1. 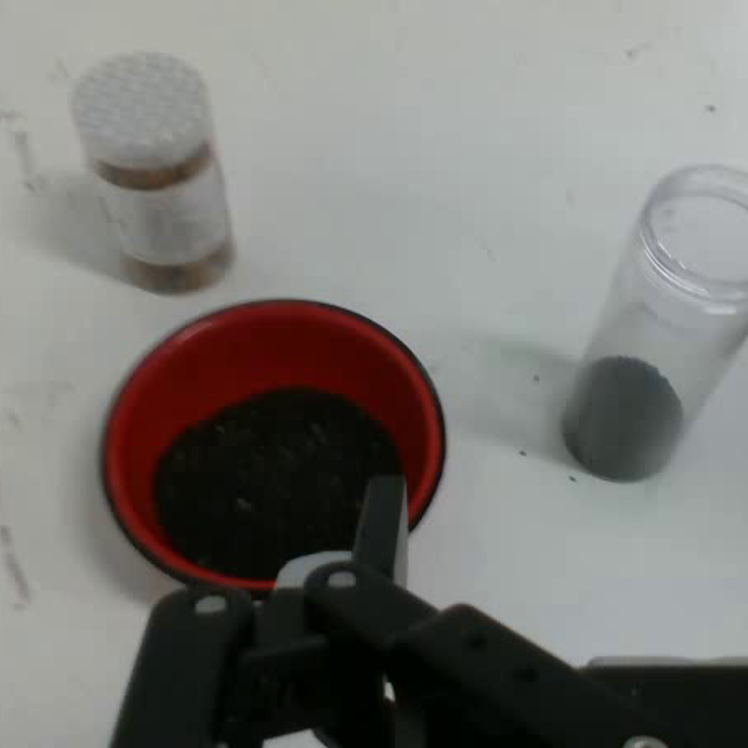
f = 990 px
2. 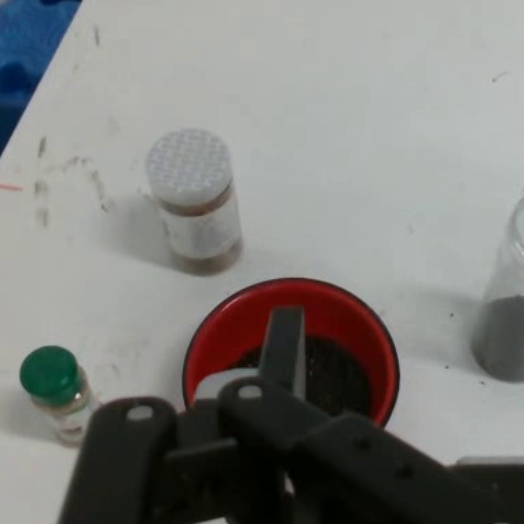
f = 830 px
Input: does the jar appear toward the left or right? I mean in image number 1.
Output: Right
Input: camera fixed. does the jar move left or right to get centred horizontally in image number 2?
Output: Right
